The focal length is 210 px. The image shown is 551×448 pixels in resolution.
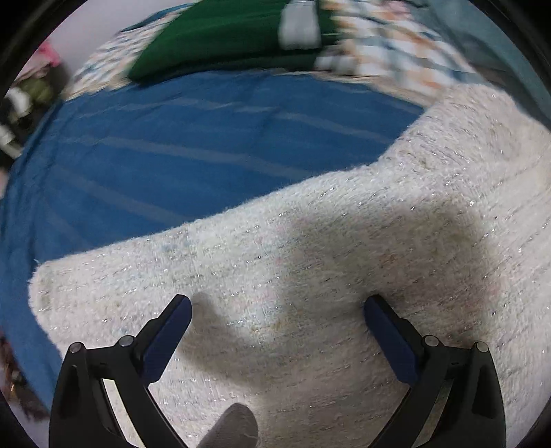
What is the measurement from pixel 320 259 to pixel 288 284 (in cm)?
2.5

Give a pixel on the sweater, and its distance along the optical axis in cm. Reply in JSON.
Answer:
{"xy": [310, 293], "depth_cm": 12.1}

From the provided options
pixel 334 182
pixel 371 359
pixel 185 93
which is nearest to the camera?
pixel 371 359

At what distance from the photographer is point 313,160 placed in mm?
160

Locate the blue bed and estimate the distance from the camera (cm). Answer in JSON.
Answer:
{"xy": [189, 155], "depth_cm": 17.2}

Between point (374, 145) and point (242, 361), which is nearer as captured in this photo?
point (242, 361)

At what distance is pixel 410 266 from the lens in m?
0.113

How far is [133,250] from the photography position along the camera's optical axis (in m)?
0.148

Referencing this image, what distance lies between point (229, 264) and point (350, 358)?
3.80 inches

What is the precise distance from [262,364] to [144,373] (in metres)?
0.077

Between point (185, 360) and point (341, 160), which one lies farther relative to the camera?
point (341, 160)

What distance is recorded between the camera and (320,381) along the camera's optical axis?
0.102m

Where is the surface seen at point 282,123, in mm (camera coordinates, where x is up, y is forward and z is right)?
(99, 174, 5)

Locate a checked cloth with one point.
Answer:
(386, 52)

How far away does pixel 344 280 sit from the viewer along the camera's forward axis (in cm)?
12.0

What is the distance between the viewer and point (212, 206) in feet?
0.506

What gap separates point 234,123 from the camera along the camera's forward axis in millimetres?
179

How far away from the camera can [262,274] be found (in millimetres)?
128

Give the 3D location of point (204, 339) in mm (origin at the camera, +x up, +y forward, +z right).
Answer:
(-69, 121, -48)

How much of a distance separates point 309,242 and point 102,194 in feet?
0.709
